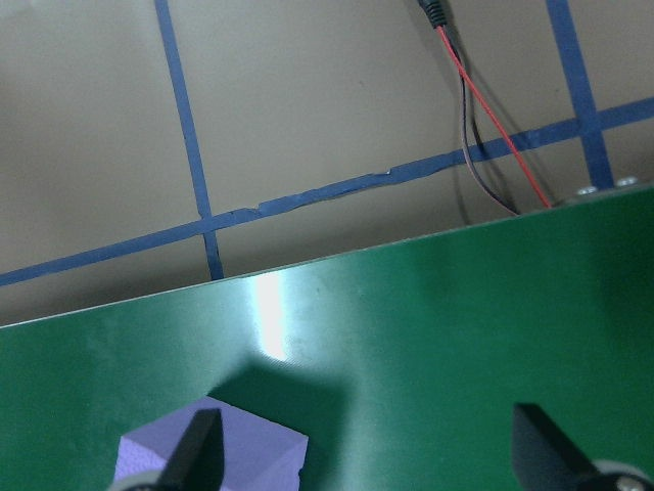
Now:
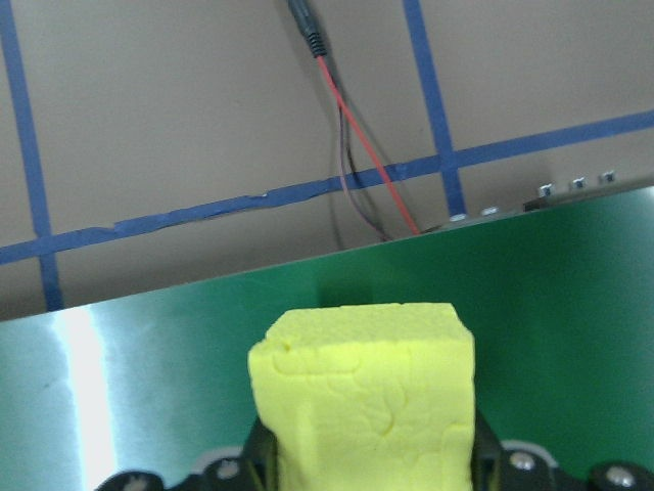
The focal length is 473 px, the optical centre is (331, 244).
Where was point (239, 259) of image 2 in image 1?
[366, 235]
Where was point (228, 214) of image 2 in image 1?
[354, 192]
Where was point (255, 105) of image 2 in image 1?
[378, 84]
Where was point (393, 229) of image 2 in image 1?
[524, 202]
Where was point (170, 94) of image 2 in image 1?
[300, 83]
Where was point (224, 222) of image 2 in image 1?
[351, 200]
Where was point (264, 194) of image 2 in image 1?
[387, 172]
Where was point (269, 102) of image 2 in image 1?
[391, 80]
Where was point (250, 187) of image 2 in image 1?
[375, 165]
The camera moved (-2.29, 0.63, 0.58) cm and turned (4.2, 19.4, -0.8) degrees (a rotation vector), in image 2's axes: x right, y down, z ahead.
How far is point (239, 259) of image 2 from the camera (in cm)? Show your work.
In image 1: (366, 235)
Lens distortion: small
Without the rotation = (366, 235) rotated by (-4.2, -19.4, 0.8) degrees = (203, 270)
Shift in x = 203 - 239 = -36 px
Pixels from centre = 203 - 331 = -128 px
Depth = (focal length * move right - pixels from centre * move ahead) / shift = (473 * (-2.29) - (-128) * 0.58) / (-36) = (-1083.17 - (-74.24)) / (-36) = -1008.93 / (-36) = 28.0 cm
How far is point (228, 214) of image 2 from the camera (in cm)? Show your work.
In image 1: (354, 192)
Lens distortion: small
Without the rotation = (354, 192) rotated by (-4.2, -19.4, 0.8) degrees = (191, 225)
Shift in x = 191 - 228 = -37 px
Pixels from centre = 191 - 331 = -140 px
Depth = (focal length * move right - pixels from centre * move ahead) / shift = (473 * (-2.29) - (-140) * 0.58) / (-37) = (-1083.17 - (-81.2)) / (-37) = -1001.97 / (-37) = 27.1 cm
